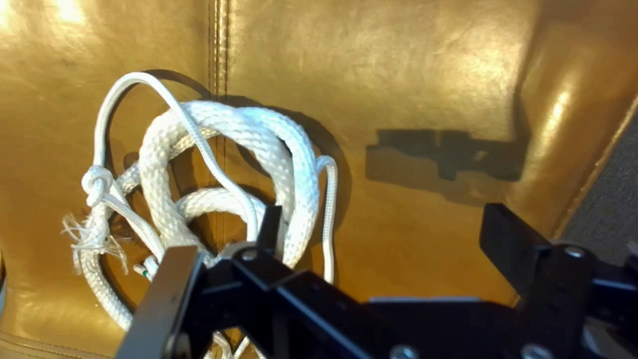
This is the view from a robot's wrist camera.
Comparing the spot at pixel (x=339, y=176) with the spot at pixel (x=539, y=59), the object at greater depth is the spot at pixel (x=339, y=176).
